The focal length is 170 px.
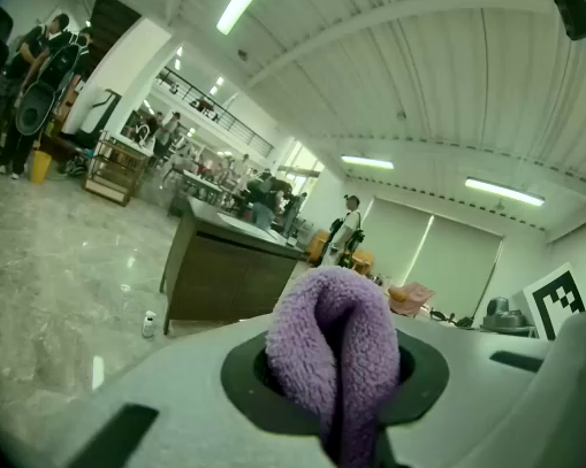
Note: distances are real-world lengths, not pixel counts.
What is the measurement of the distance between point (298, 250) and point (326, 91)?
2.554 meters

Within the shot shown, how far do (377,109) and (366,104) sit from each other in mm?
180

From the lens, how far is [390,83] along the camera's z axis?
144.2 centimetres

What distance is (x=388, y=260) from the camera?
13.419 ft

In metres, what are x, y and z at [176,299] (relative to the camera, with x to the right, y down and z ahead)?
(-0.668, 0.374, 0.915)

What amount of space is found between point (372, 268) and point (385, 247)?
65.9 cm

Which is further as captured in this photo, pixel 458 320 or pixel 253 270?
pixel 458 320

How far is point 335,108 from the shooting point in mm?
2526

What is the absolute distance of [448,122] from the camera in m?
1.401

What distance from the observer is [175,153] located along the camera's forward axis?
3564mm

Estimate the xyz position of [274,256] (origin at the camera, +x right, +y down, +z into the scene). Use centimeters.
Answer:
(-13.1, 16.2, 124.0)

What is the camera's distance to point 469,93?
876 millimetres

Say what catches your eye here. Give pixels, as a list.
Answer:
- purple cloth [336,368]

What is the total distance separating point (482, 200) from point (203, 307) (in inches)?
183.10

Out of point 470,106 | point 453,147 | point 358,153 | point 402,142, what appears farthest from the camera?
point 358,153

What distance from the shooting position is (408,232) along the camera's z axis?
3.884 metres

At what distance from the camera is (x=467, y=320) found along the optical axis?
7.872 ft

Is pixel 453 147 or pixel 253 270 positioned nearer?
pixel 253 270
